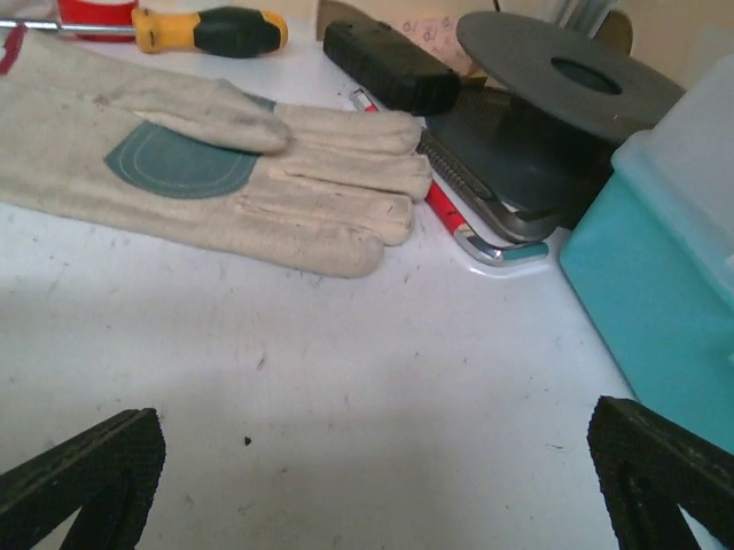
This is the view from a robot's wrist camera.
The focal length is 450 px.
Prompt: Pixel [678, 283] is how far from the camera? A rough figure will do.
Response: Pixel [678, 283] has a depth from the camera of 19 cm.

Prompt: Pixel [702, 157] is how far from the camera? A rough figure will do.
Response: Pixel [702, 157] has a depth from the camera of 19 cm.

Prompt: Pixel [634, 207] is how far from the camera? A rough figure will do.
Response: Pixel [634, 207] has a depth from the camera of 21 cm.

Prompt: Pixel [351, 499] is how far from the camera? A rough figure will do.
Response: Pixel [351, 499] has a depth from the camera of 15 cm.

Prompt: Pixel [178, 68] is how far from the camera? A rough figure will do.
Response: Pixel [178, 68] has a depth from the camera of 31 cm.

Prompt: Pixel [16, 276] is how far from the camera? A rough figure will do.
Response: Pixel [16, 276] has a depth from the camera of 17 cm.

